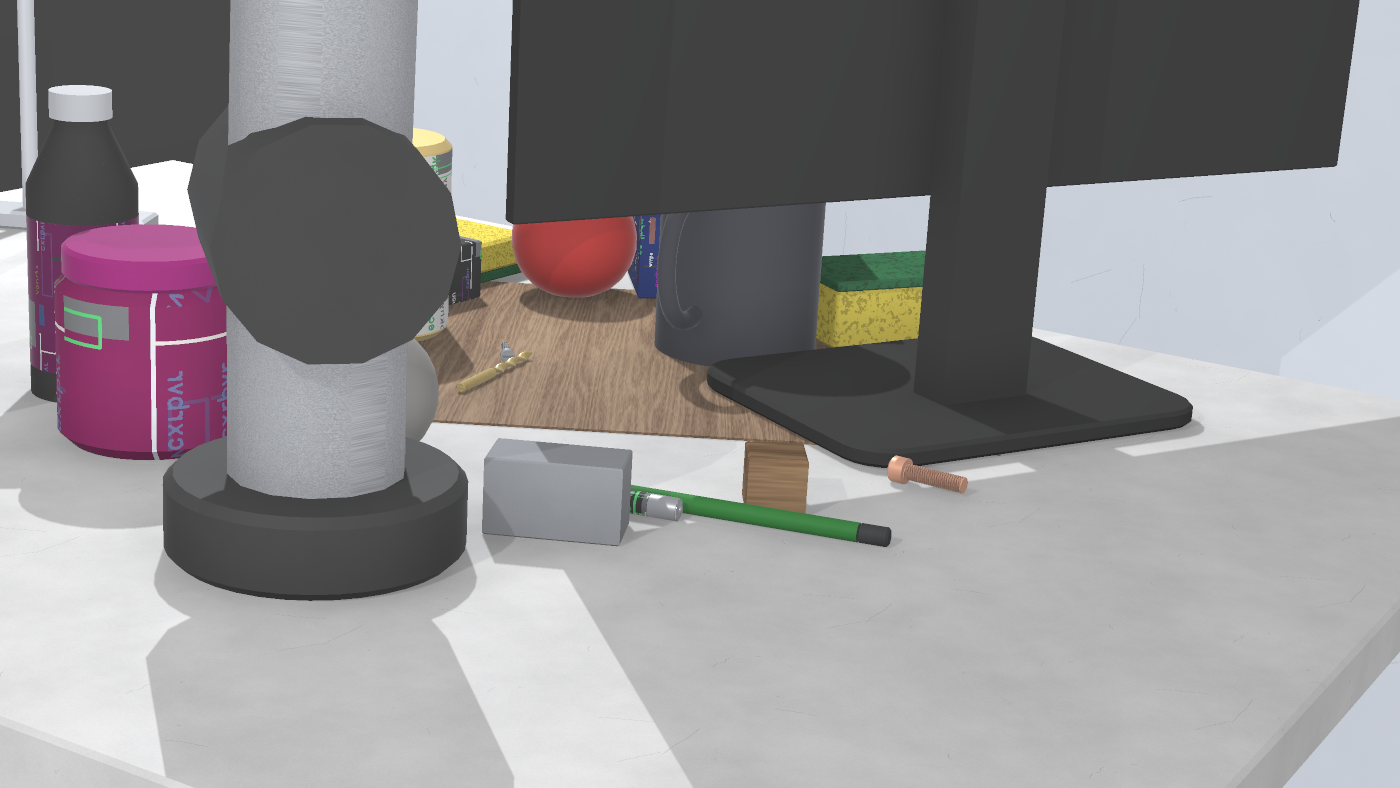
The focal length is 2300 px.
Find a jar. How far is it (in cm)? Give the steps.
Pixel: (139, 343)
Opposite edges: (140, 224), (140, 459)
Apparent size = 459 − 224 = 235 px
Physical size ≈ 11.5 cm
Distance = focal length × physical size / apparent size = 2300 × 11.5 / 235 = 112.6 cm
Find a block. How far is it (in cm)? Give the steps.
Pixel: (775, 475)
Opposite edges: (773, 507), (777, 442)
Apparent size = √((777 − 773)² + (507 − 442)²) = 65 px
Physical size ≈ 3.0 cm
Distance = focal length × physical size / apparent size = 2300 × 3.0 / 65 = 106.2 cm
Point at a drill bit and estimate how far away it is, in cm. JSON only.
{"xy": [491, 372], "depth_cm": 121.5}
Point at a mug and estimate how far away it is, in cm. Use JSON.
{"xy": [738, 282], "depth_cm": 124.9}
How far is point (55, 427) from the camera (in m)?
1.103
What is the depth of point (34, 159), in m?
1.486
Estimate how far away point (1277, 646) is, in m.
0.923
